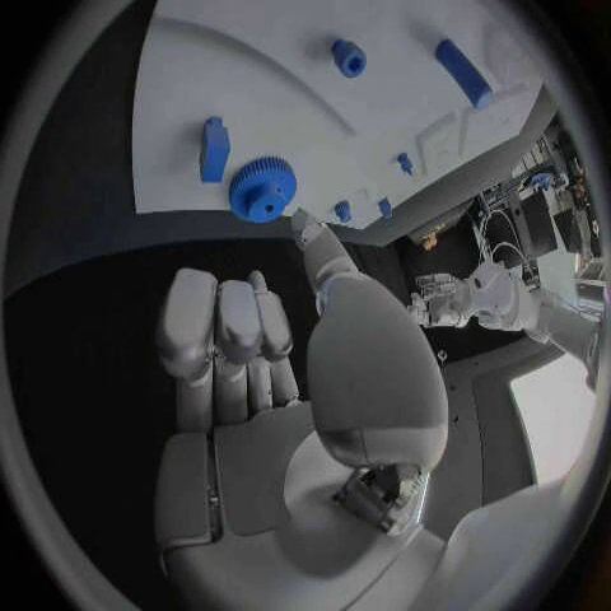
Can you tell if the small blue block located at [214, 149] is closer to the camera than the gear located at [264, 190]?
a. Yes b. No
a
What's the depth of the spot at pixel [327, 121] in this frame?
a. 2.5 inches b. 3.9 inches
b
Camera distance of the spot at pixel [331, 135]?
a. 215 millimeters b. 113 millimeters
b
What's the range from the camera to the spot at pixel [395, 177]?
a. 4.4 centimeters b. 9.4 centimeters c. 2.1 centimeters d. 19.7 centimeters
d
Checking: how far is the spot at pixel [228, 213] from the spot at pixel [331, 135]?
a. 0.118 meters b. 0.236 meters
a
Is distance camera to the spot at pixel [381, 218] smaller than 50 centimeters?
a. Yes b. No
a
